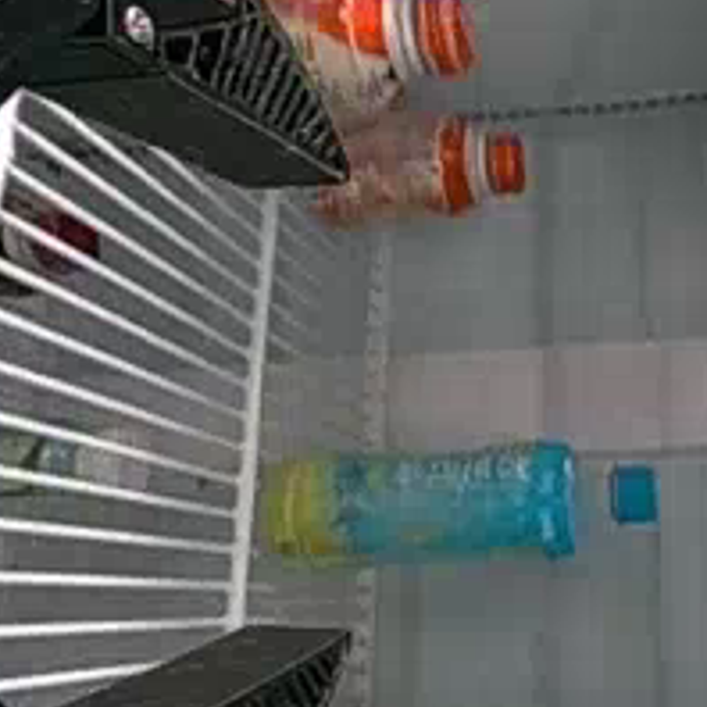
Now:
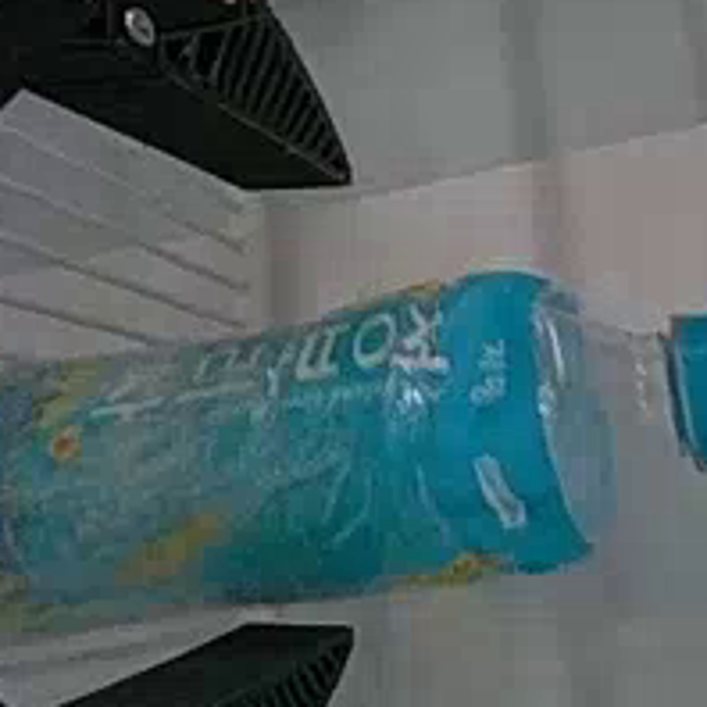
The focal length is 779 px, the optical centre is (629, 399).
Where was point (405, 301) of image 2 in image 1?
[514, 448]
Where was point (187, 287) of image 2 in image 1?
[343, 397]
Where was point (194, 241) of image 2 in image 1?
[350, 371]
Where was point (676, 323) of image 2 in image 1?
[614, 468]
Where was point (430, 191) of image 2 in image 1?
[485, 355]
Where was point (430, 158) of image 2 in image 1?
[485, 334]
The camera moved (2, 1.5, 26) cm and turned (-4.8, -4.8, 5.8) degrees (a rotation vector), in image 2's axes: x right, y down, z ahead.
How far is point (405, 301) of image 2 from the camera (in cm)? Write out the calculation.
Same point in image 1: (514, 448)
Lens distortion: small
With the camera's turn undone = (514, 448) rotated by (4.8, 4.8, -5.8) degrees = (582, 391)
Disparity in x = 582 - 405 = 177 px
Pixels from centre = 582 - 629 = -47 px
Depth = (focal length * move right - pixels from centre * move ahead) / disparity = (779 * 2 - (-47) * 26) / 177 = (1558 - (-1222)) / 177 = 2780 / 177 = 15.7 cm
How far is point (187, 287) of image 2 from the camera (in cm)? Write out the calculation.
Same point in image 1: (343, 397)
Lens distortion: small
With the camera's turn undone = (343, 397) rotated by (4.8, 4.8, -5.8) degrees = (412, 358)
Disparity in x = 412 - 187 = 225 px
Pixels from centre = 412 - 629 = -217 px
Depth = (focal length * move right - pixels from centre * move ahead) / disparity = (779 * 2 - (-217) * 26) / 225 = (1558 - (-5642)) / 225 = 7200 / 225 = 32.0 cm
